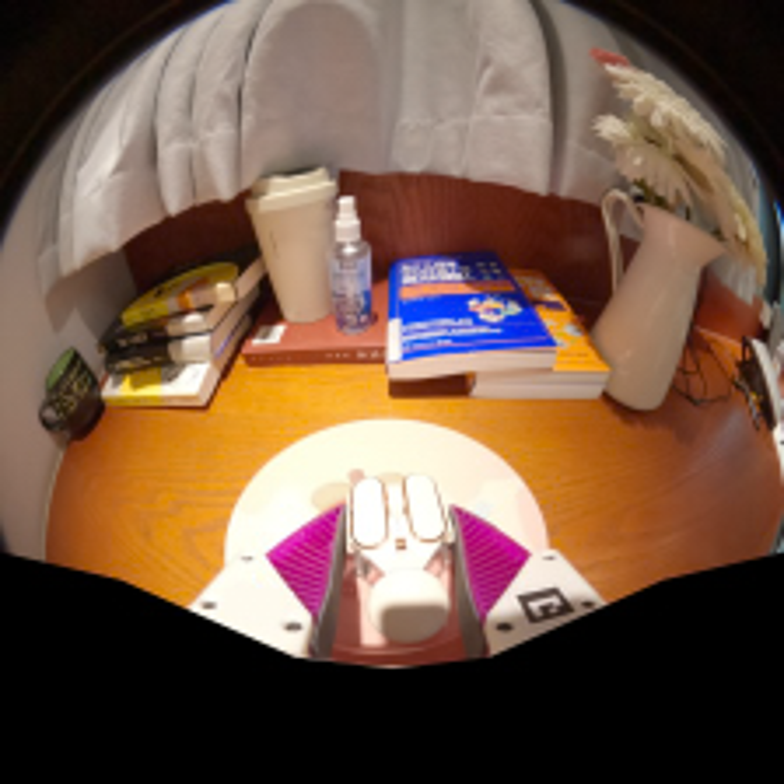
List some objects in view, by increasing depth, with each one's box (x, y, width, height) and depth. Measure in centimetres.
- round white placemat: [224, 420, 326, 144]; 22.4 cm
- white travel cup: [245, 168, 91, 154]; 22.6 cm
- clear spray bottle: [329, 196, 42, 136]; 25.0 cm
- orange book: [472, 270, 137, 129]; 25.1 cm
- yellow book: [119, 245, 147, 84]; 27.1 cm
- blue book: [388, 252, 168, 126]; 27.7 cm
- red book: [242, 280, 146, 88]; 30.6 cm

